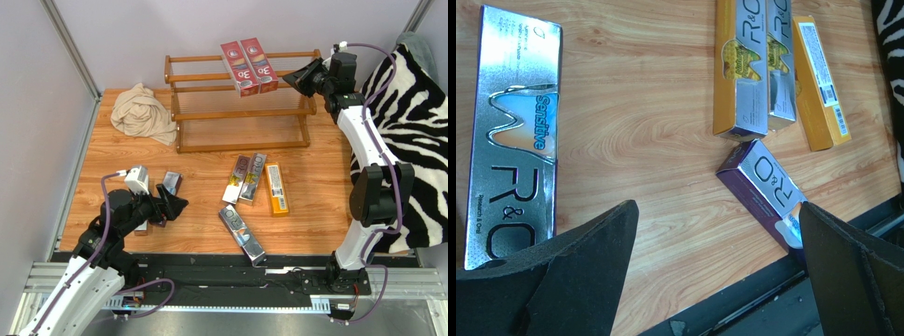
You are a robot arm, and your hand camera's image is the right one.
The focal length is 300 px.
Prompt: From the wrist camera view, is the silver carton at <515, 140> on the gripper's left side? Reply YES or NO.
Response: YES

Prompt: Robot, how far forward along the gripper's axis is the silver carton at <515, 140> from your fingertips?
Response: 62 mm

